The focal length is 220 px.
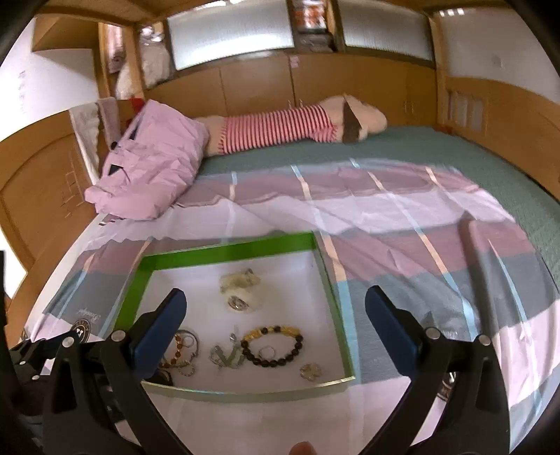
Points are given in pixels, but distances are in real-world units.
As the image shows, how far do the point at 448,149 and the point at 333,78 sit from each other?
0.737m

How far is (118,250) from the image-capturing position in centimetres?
44.3

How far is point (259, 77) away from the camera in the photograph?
964 millimetres

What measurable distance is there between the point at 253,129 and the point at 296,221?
0.661 metres

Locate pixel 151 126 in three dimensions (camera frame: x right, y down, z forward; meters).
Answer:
(-0.476, -0.381, 0.647)

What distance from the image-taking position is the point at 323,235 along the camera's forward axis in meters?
0.393

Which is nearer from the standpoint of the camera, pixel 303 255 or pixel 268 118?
pixel 303 255

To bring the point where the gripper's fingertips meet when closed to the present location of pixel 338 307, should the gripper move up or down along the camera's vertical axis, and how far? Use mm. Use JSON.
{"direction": "down", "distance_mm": 42}

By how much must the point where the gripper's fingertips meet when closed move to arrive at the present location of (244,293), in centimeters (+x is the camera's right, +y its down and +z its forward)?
(-4.3, 4.8, 14.1)

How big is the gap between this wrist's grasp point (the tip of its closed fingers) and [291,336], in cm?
15.7

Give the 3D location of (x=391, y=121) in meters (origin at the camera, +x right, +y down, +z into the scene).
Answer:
(0.736, -0.686, 1.129)

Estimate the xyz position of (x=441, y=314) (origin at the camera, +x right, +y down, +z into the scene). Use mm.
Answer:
(229, 120, 217)

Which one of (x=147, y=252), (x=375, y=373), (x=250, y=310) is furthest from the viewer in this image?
(x=147, y=252)

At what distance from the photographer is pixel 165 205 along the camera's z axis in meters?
0.568

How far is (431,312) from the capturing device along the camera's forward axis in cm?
20.8

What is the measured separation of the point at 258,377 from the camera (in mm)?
208

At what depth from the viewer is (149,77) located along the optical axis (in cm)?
84.5

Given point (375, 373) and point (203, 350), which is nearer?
point (375, 373)

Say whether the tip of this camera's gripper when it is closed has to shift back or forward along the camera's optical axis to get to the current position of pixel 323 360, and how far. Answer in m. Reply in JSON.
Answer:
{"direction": "forward", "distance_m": 0.086}

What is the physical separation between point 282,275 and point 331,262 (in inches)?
3.22

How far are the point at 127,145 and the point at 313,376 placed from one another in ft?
2.813

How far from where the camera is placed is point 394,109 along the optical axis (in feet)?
3.531

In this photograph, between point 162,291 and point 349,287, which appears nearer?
point 349,287

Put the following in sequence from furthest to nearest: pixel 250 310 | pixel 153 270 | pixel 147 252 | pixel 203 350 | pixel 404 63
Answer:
pixel 404 63 > pixel 147 252 > pixel 153 270 > pixel 250 310 > pixel 203 350

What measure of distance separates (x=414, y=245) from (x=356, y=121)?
27.98 inches

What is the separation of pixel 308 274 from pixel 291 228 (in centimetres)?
12.6

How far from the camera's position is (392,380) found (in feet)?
0.571
